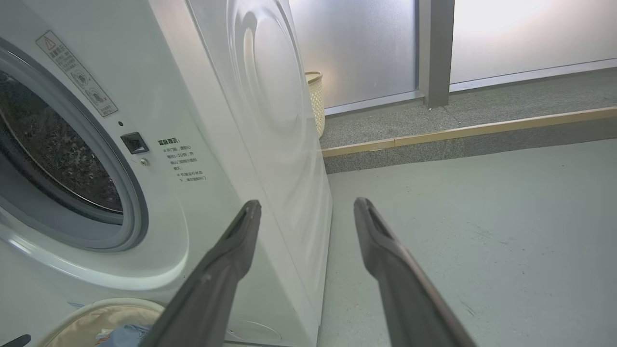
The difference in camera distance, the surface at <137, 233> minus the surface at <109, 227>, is -5.1 cm.
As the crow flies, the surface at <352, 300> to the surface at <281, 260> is 29.5 cm.
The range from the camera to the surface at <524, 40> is 88.8 cm.
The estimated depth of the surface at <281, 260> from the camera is 32.1 cm.
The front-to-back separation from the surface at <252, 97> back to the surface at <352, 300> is 23.7 cm.
